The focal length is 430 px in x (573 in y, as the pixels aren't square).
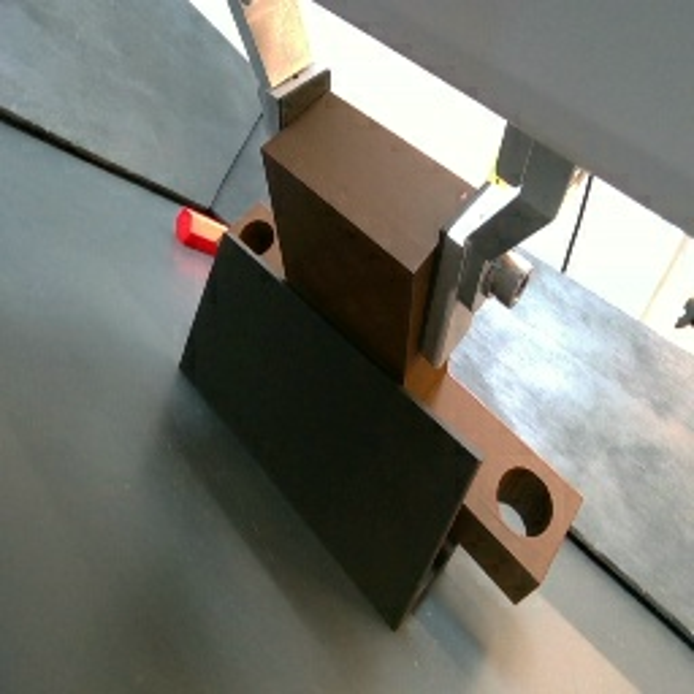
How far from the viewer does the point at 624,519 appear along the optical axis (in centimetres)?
31.0

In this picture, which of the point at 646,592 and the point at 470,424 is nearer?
the point at 470,424

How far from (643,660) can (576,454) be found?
137 mm

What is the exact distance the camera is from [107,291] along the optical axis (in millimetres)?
201

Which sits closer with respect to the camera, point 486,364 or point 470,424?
point 470,424

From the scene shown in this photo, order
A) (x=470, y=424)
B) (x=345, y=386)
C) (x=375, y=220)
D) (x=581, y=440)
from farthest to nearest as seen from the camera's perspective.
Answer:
(x=581, y=440)
(x=470, y=424)
(x=345, y=386)
(x=375, y=220)

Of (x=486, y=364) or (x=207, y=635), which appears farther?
(x=486, y=364)

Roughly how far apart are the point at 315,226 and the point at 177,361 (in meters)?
0.092

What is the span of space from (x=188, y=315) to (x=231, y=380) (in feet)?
0.268

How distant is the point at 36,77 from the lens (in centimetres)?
34.5

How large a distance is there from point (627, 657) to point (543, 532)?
0.115 meters

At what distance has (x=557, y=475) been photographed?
0.517 feet

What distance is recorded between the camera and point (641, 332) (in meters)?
0.396

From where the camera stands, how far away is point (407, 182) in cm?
12.2

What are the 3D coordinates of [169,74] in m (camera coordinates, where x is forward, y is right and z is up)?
(0.469, -0.189, 0.230)

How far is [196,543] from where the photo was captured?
0.113 metres

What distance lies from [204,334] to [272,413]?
0.043 m

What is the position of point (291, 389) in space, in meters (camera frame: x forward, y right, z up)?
(0.154, -0.017, -0.011)

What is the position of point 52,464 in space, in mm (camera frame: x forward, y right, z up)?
(107, -73, -22)

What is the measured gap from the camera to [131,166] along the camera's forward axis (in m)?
0.415

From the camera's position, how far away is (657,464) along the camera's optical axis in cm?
33.0

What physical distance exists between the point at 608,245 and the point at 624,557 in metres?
0.305

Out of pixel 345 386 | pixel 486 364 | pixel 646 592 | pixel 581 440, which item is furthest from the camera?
pixel 486 364
